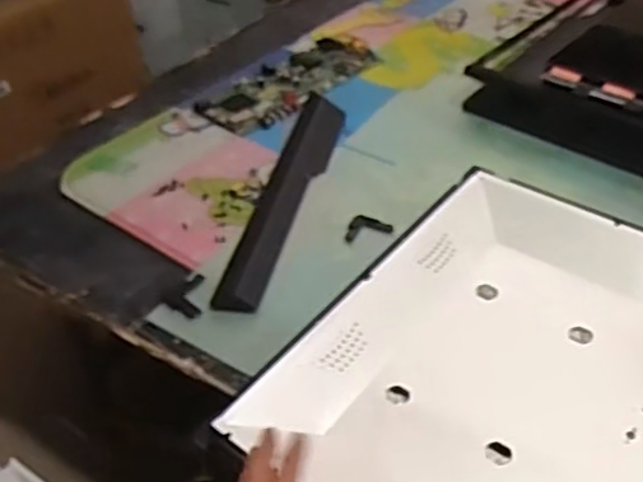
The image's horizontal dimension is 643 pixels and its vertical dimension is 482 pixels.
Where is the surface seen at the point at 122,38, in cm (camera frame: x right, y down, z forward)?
(-35.0, -35.7, 126.9)

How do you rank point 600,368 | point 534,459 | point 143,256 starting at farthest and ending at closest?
point 143,256 > point 600,368 > point 534,459

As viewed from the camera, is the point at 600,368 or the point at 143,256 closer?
the point at 600,368

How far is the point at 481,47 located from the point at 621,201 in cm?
38.6

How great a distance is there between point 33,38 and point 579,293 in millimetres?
902

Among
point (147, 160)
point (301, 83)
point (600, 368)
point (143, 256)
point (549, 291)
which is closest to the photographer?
point (600, 368)

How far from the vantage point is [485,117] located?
0.928 metres

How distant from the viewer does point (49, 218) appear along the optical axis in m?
0.796

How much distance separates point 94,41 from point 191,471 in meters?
0.766

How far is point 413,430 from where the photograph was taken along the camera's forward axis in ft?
1.873

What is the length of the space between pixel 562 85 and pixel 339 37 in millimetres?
374

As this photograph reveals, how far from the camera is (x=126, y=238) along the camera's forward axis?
2.524 feet

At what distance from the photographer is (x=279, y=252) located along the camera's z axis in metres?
0.736

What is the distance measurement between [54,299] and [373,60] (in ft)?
1.888

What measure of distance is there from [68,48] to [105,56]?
0.253ft

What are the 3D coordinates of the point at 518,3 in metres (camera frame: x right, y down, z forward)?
(0.334, -0.402, 1.195)

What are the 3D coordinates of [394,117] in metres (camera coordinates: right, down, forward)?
(0.096, -0.163, 0.941)

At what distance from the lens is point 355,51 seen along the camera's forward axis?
106.0 cm

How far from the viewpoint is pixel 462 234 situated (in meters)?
0.714

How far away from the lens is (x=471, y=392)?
0.598 m

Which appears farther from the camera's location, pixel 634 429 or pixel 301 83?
pixel 301 83

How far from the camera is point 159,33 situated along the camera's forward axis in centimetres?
147.8

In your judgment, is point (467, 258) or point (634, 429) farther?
point (467, 258)
